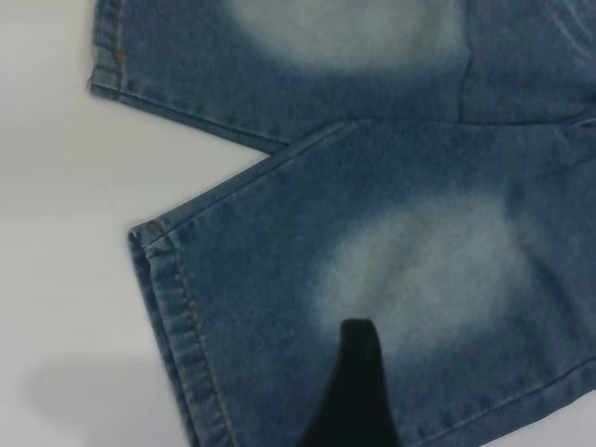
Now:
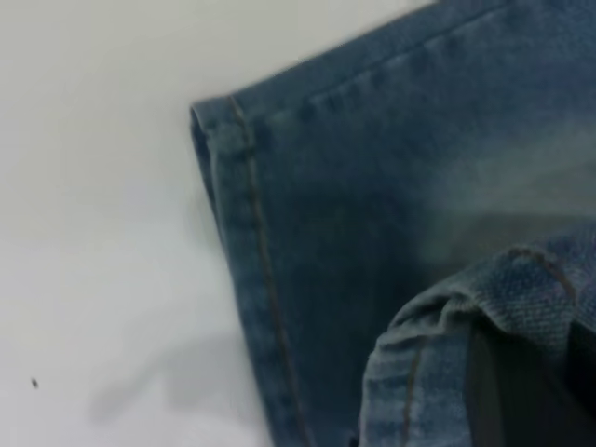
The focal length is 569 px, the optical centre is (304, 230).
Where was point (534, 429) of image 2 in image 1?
on the gripper
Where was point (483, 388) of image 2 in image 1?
on the gripper
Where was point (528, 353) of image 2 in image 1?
on the gripper
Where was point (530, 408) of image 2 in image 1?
on the gripper
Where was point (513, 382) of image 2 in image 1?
on the gripper
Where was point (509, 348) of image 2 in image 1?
on the gripper
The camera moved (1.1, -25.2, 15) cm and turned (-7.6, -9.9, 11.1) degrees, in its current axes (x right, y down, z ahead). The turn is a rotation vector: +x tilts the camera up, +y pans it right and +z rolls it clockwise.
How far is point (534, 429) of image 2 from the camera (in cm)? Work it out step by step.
Match in image 1: it moves with the camera, so can't triangulate
Estimated depth ≈ 8.5 cm
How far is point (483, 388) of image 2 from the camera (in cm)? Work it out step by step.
Match in image 1: it moves with the camera, so can't triangulate
Estimated depth ≈ 11.0 cm
